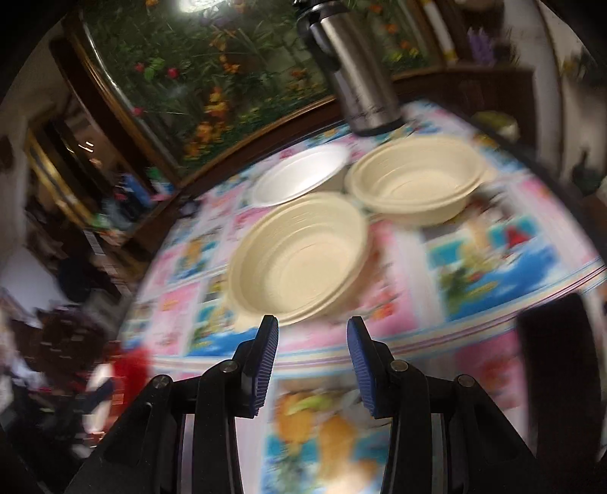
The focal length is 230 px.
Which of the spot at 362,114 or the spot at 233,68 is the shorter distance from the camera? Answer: the spot at 362,114
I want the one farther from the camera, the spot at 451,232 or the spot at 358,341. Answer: the spot at 451,232
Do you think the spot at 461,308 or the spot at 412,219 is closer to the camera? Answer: the spot at 461,308
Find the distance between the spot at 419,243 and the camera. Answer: ~198 mm
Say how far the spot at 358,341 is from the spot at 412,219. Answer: ~139 mm
